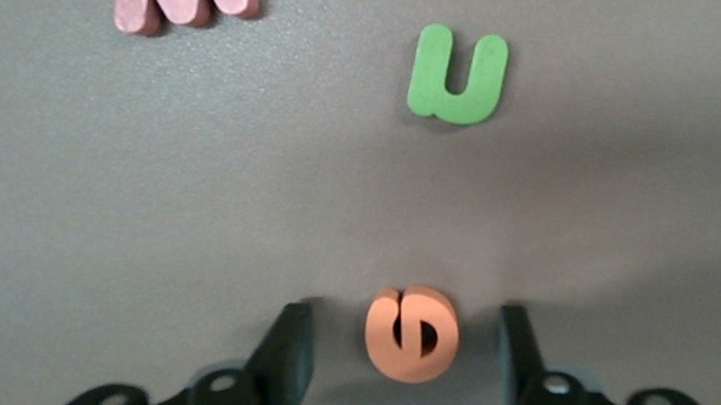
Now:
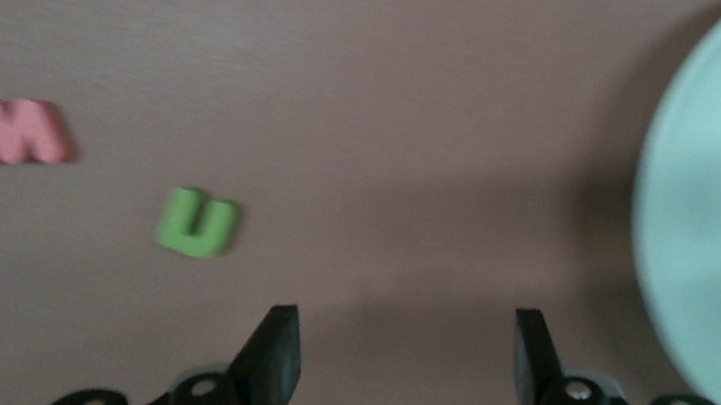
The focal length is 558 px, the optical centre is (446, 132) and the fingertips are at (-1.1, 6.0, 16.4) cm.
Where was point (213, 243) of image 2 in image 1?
[486, 98]
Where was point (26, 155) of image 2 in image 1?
[202, 10]
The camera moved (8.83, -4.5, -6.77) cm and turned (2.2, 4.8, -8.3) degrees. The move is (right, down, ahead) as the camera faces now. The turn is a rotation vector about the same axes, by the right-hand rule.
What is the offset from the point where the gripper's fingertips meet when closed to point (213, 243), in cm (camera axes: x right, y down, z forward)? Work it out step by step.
Same point in image 1: (486, 98)
Lens distortion: small
With the camera's turn undone = (486, 98) rotated by (-2.2, -4.8, 8.3) degrees = (442, 122)
Parallax in x = 442 - 213 = 229 px
Pixels from centre = 442 - 446 = -4 px
Depth = (focal length · move right - pixels from centre · move ahead) / parallax = (558 · 8.83 - (-4) · (-6.77)) / 229 = (4927.14 - 27.08) / 229 = 4900.06 / 229 = 21.4 cm
Right of the camera = (x - centre x) · depth / focal length = (213 - 446) · 21.4 / 558 = -8.9 cm
Down from the camera = (y - centre y) · depth / focal length = (243 - 132) · 21.4 / 558 = 4.3 cm
Offset = (right, down, depth) - fingertips = (-8.9, 4.3, 21.4) - (-1.1, 6.0, 16.4) = (-7.8, -1.7, 5.0) cm
Would the fingertips close on that exact spot? no
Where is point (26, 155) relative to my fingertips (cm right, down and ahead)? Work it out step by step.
Same point in image 1: (202, 10)
Lens distortion: small
With the camera's turn undone = (202, 10) rotated by (-2.2, -4.8, 8.3) degrees = (166, -11)
Parallax in y = -11 - 155 = -166 px
Pixels from centre = -11 - 132 = -143 px
Depth = (focal length · move down - pixels from centre · move ahead) / parallax = (558 · (-4.5) - (-143) · (-6.77)) / (-166) = (-2511 - 968.11) / (-166) = -3479.11 / (-166) = 21.0 cm
Right of the camera ≈ -16.0 cm
Down from the camera ≈ 0.9 cm
Offset = (right, down, depth) - fingertips = (-16.0, 0.9, 21.0) - (-1.1, 6.0, 16.4) = (-14.9, -5.1, 4.6) cm
Would the fingertips close on that exact spot? no
